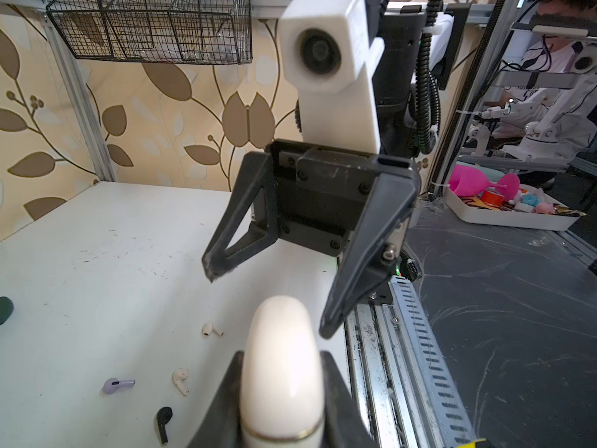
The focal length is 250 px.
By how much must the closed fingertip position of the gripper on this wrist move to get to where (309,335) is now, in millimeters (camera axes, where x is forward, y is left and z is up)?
(-18, -10, 19)

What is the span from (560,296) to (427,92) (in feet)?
1.65

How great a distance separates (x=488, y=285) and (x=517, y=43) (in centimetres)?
49.0

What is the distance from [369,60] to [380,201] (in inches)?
2.57

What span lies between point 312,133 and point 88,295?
45.7cm

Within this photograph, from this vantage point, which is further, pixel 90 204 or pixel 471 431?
pixel 90 204

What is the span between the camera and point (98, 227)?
545mm

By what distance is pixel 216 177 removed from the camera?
2.563 ft

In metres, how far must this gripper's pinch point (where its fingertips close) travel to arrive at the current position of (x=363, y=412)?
0.27

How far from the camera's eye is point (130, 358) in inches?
12.63

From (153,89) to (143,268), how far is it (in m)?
0.48

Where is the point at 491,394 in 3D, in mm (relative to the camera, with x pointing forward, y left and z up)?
(326, -238, -197)

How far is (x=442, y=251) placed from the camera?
0.56 metres

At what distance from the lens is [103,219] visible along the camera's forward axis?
1.873ft

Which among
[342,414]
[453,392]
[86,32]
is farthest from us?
[86,32]

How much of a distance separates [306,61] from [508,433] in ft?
1.34

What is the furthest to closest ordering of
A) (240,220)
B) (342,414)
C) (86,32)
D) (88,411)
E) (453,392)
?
(86,32) > (453,392) > (88,411) > (240,220) > (342,414)

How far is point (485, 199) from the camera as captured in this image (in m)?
0.72

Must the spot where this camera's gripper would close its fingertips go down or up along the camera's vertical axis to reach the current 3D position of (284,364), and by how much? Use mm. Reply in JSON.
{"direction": "up", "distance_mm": 18}

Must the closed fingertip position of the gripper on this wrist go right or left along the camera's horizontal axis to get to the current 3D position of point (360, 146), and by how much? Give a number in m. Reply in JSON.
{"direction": "right", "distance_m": 0.046}

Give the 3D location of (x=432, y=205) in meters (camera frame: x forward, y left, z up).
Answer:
(0.716, -0.368, 0.049)

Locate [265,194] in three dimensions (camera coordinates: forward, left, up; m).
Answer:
(0.166, 0.023, 0.018)

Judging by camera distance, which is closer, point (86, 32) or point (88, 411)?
point (88, 411)

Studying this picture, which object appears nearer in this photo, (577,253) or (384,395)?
(384,395)

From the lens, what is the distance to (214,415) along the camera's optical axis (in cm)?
6.4

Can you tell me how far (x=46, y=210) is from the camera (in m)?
0.60

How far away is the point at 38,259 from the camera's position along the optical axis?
0.45m
